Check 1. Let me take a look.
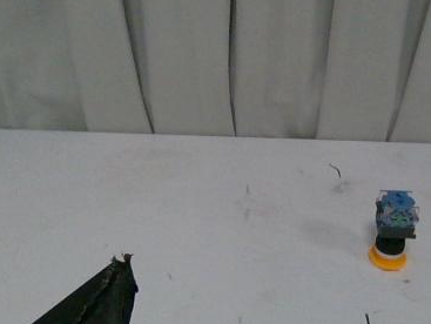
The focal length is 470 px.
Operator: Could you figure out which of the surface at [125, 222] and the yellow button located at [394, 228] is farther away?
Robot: The surface at [125, 222]
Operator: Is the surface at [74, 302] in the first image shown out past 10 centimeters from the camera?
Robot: No
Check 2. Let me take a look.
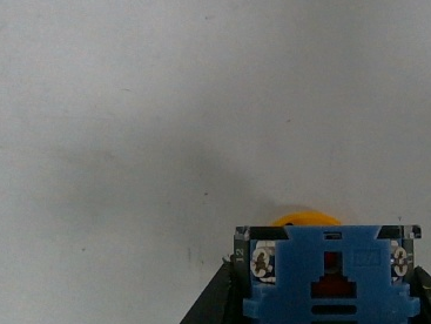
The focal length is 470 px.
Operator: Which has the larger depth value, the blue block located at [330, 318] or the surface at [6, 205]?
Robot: The surface at [6, 205]
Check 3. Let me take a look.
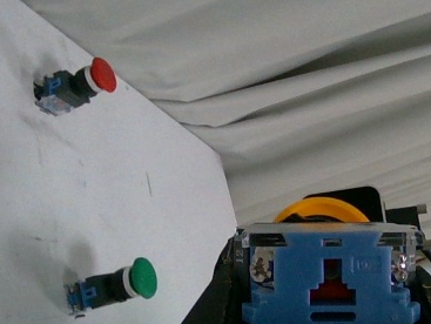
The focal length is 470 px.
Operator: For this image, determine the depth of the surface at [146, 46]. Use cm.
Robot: ~62.5 centimeters
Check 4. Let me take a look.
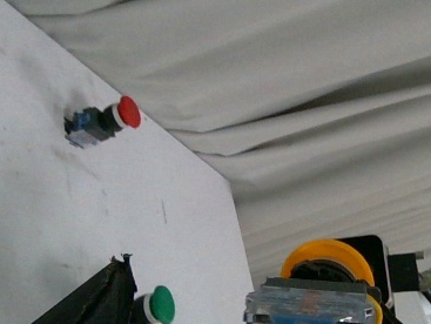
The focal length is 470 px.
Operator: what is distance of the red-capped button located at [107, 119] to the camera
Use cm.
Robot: ~52.3 centimeters
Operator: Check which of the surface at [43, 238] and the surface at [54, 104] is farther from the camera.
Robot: The surface at [54, 104]
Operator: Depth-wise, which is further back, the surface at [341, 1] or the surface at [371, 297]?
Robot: The surface at [341, 1]
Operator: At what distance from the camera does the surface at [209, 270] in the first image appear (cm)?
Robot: ~45.9 centimeters
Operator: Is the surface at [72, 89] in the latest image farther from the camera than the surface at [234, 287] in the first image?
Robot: Yes
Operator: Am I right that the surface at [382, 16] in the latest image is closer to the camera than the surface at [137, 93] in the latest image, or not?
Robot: Yes
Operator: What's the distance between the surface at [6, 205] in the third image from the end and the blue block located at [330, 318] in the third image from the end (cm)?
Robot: ~13.0 centimeters
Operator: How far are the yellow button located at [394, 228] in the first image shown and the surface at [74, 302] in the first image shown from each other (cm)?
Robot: ~39.2 centimeters
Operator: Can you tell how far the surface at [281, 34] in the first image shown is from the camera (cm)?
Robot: ~58.4 centimeters
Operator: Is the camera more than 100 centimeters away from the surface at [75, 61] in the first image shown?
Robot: No
